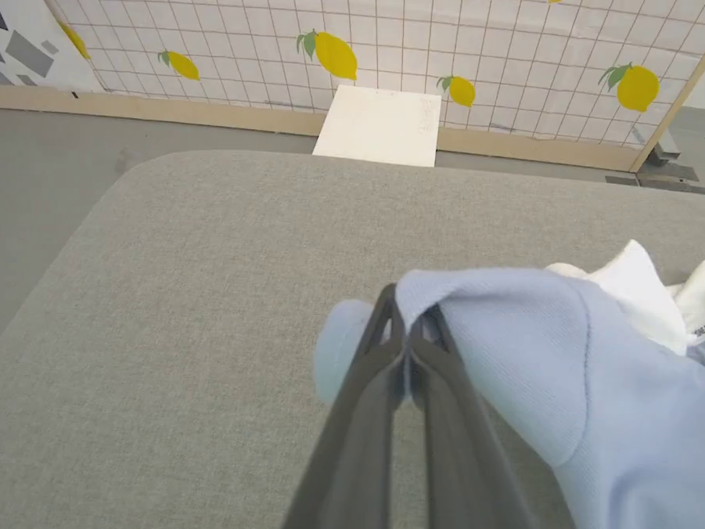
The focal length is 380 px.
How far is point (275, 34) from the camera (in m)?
0.723
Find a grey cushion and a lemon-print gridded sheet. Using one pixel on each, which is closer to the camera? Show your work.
Grey cushion: at (123, 447), depth ≈ 21.8 cm
Lemon-print gridded sheet: at (530, 49), depth ≈ 69.0 cm
Compare the depths: 21.8 < 69.0
Answer: grey cushion
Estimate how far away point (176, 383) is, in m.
0.238
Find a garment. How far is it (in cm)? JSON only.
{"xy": [703, 478], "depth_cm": 18.6}
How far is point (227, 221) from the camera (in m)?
0.316
